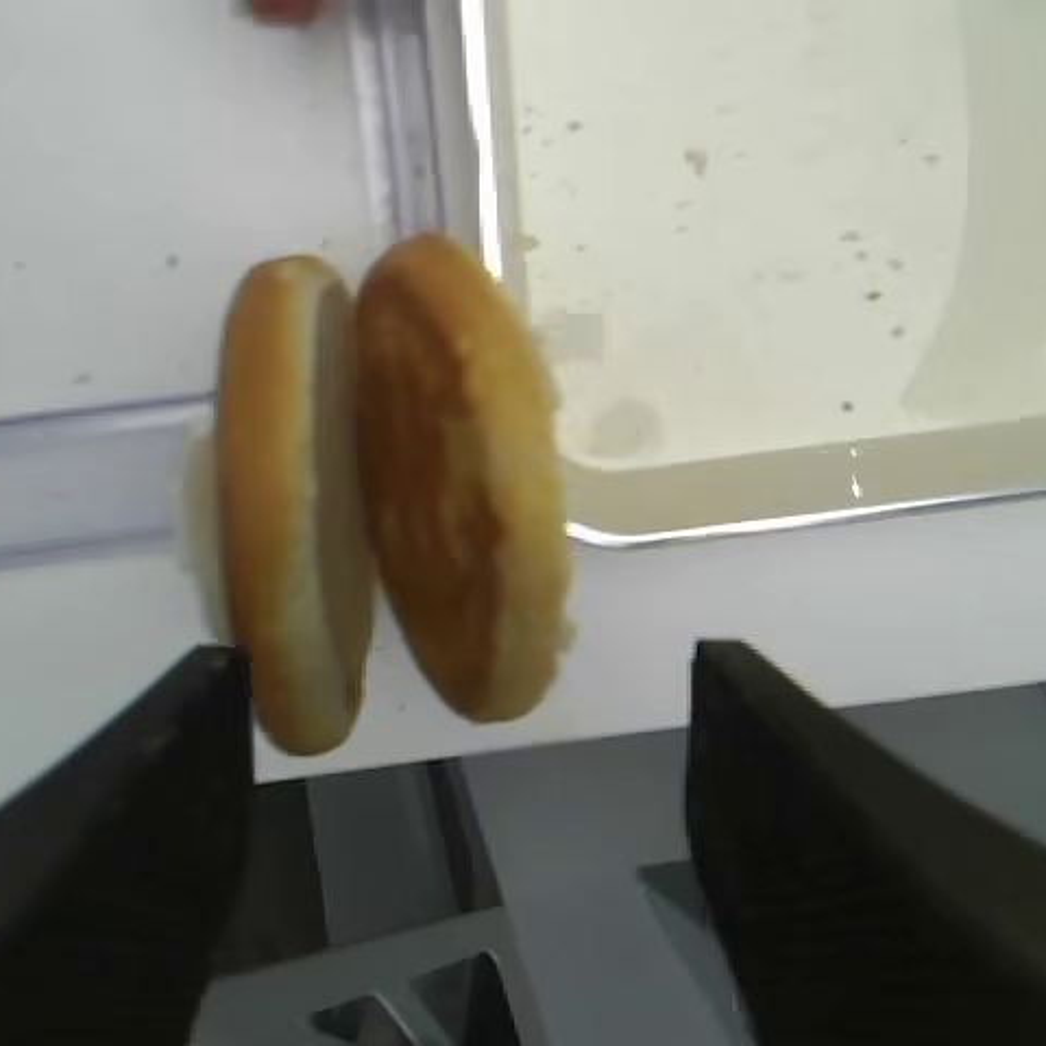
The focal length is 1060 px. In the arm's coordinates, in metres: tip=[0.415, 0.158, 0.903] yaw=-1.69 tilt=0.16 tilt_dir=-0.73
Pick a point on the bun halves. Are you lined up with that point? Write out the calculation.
Bun halves: pixel (386, 491)
Where the gripper would land: (431, 546)
Gap right in the image ≈ -0.007 m
Gap up in the image ≈ 0.003 m
Image right, in the arm's axes = (cos(yaw), sin(yaw)) = (cos(-1.69), sin(-1.69)) = (-0.119, -0.993)
Image up, in the arm's axes = (-sin(yaw), cos(yaw)) = (0.993, -0.119)
Move = gap right × image right + gap up × image up = -0.007 × (-0.119, -0.993) + 0.003 × (0.993, -0.119) = (0.004, 0.007) m
Goal = tip + move = (0.415, 0.158) + (0.004, 0.007) = (0.419, 0.165) m
Distance to move = √(0.004² + 0.007²) = 0.008 m
Lined up (within 0.02 m)? 0.008 < 0.02, so yes
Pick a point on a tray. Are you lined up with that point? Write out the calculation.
Tray: pixel (746, 467)
Where the gripper would land: (431, 546)
Gap right in the image ≈ 0.078 m
Gap up in the image ≈ -0.003 m
Image right, in the arm's axes = (cos(yaw), sin(yaw)) = (cos(-1.69), sin(-1.69)) = (-0.119, -0.993)
Image up, in the arm's axes = (-sin(yaw), cos(yaw)) = (0.993, -0.119)
Move = gap right × image right + gap up × image up = 0.078 × (-0.119, -0.993) + (-0.003) × (0.993, -0.119) = (-0.012, -0.077) m
Goal = tip + move = (0.415, 0.158) + (-0.012, -0.077) = (0.403, 0.081) m
Distance to move = √((-0.012)² + (-0.077)²) = 0.078 m
Lined up (within 0.02 m)? 0.078 ≥ 0.02, so no
